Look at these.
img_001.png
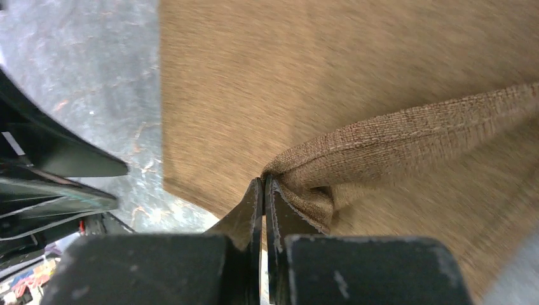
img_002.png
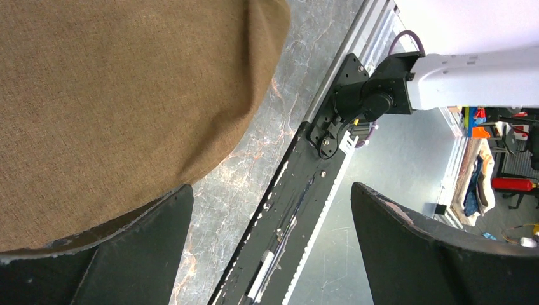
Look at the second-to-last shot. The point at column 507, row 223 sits 11.3 cm from the camera.
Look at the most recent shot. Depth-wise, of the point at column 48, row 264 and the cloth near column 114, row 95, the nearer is the point at column 48, row 264.
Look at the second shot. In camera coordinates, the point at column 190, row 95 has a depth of 34.1 cm.
